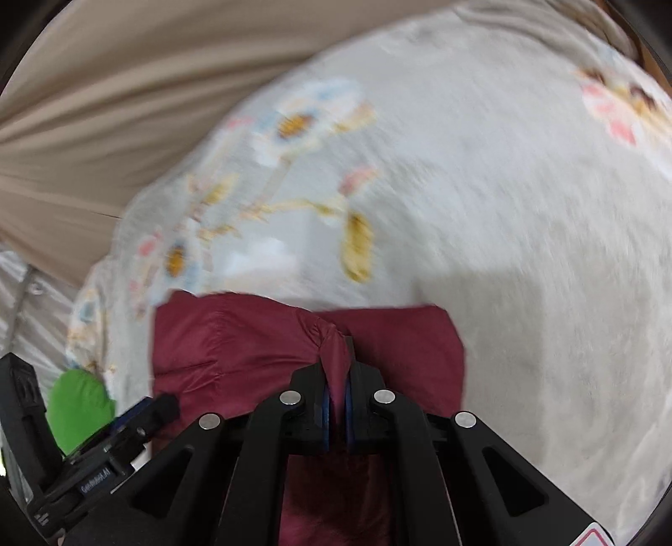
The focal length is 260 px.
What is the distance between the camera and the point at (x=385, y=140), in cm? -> The point at (x=385, y=140) sits about 24.4 cm away.
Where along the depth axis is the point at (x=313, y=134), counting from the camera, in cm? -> Approximately 29.4 cm.
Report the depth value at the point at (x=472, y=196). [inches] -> Looks like 7.1 in.
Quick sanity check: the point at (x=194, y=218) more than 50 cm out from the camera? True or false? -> False
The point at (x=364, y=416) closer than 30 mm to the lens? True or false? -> False
